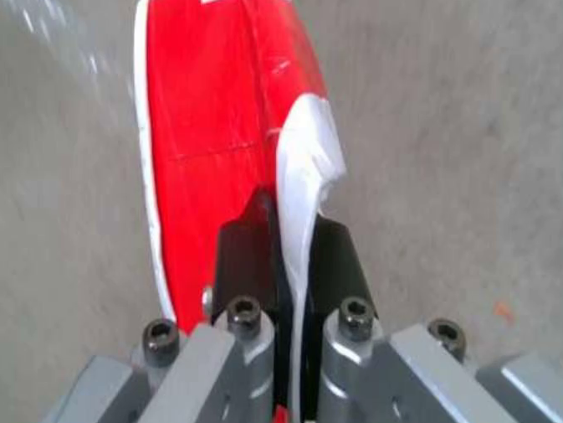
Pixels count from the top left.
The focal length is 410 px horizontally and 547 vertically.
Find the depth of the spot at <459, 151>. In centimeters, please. The camera is 42.3cm from the spot at <459, 151>.
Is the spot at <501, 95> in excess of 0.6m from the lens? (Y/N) N.
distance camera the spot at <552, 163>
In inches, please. Depth: 17.5in.
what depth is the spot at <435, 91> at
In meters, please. Its depth is about 0.432m.
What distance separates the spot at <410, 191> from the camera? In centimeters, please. The camera is 40.2cm from the spot at <410, 191>.
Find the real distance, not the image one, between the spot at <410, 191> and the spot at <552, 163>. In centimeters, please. About 16.1cm apart.
